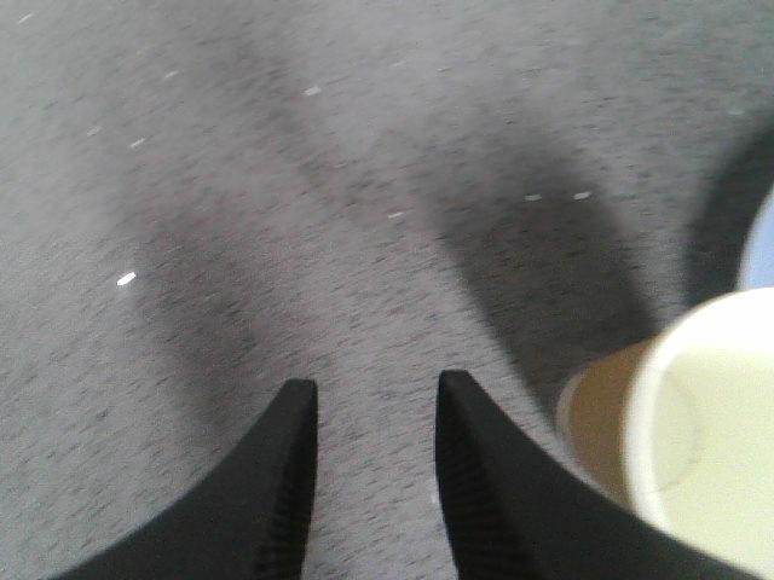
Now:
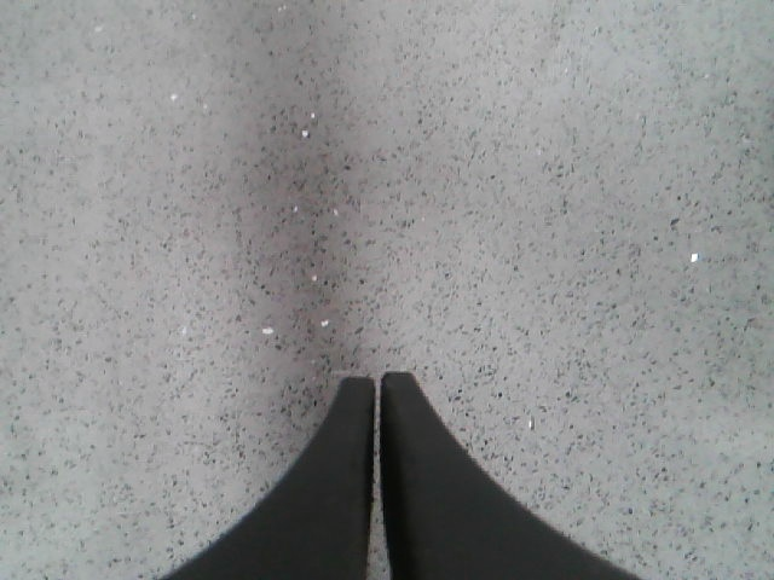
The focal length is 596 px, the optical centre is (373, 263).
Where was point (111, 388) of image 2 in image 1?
out of view
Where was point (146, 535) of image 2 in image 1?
out of view
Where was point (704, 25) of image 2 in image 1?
[323, 117]
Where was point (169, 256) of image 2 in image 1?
out of view
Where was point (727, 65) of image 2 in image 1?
[355, 148]
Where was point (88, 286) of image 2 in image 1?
out of view
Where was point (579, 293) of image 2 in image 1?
hidden
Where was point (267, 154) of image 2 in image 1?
out of view
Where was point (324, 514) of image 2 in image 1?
on the gripper
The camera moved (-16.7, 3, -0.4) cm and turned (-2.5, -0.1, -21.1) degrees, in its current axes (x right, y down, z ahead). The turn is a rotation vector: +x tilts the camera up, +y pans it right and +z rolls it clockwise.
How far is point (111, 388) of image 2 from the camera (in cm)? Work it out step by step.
In image 1: out of view, so can't triangulate
Depth ~ 28.6 cm
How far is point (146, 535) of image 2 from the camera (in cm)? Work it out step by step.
In image 1: out of view, so can't triangulate
Depth ~ 27.4 cm
